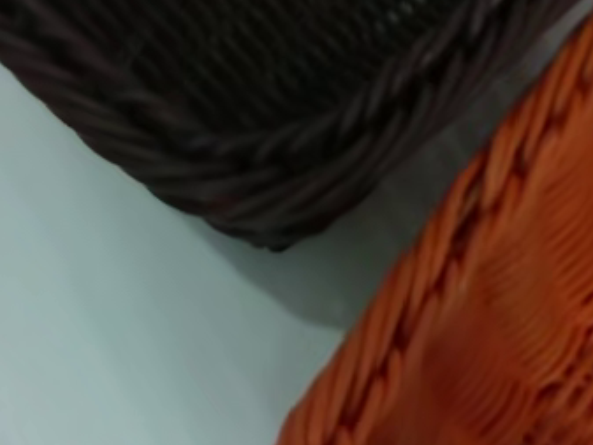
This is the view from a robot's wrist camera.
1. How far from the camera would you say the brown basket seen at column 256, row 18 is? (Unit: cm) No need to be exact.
The brown basket seen at column 256, row 18 sits about 32 cm away.
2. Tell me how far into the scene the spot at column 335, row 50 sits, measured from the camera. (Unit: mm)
The camera is 316 mm from the spot at column 335, row 50.
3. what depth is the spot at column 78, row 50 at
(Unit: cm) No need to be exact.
Roughly 21 cm.
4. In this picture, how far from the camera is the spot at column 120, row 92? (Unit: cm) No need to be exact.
About 21 cm.
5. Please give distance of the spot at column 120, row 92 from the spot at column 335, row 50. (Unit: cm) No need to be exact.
The distance is about 12 cm.
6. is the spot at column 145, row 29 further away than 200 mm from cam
yes
